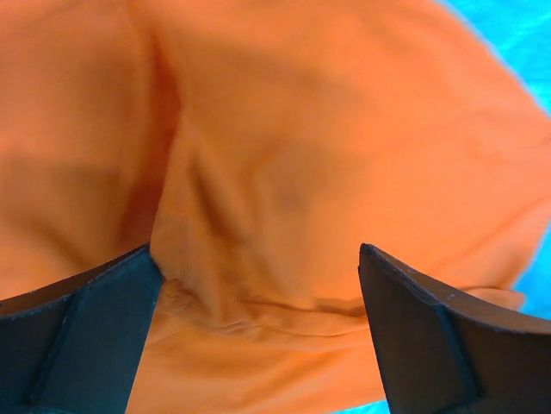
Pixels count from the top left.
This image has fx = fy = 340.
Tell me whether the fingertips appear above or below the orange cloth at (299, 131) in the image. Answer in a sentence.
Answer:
The fingertips appear below the orange cloth at (299, 131) in the image.
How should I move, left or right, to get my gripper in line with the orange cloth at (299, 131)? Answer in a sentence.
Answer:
Measured against the claw, the orange cloth at (299, 131) lies right.
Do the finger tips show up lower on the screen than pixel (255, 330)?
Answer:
No.
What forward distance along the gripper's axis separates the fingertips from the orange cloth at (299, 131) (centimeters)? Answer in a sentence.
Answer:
The axial distance from the jaws to the orange cloth at (299, 131) is 7.1 centimeters.
